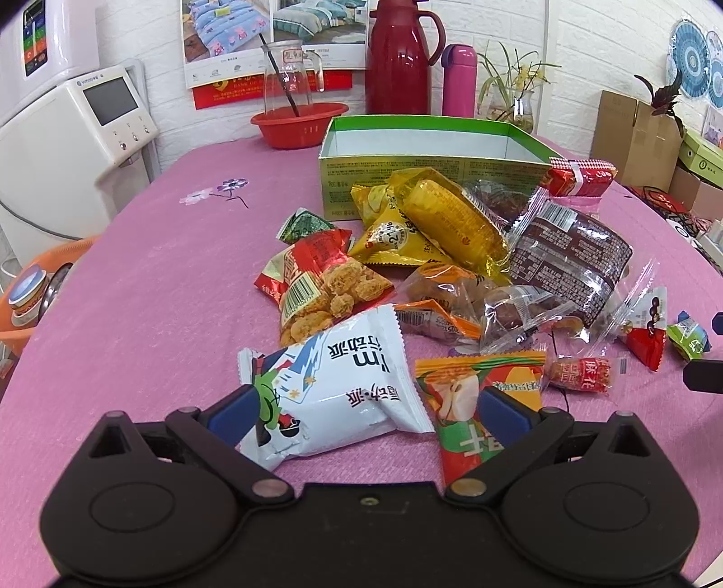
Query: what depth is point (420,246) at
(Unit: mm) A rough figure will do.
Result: 245
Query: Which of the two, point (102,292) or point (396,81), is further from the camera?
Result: point (396,81)
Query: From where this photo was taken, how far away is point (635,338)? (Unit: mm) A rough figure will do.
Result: 188
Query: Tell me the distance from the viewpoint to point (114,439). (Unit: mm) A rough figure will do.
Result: 69
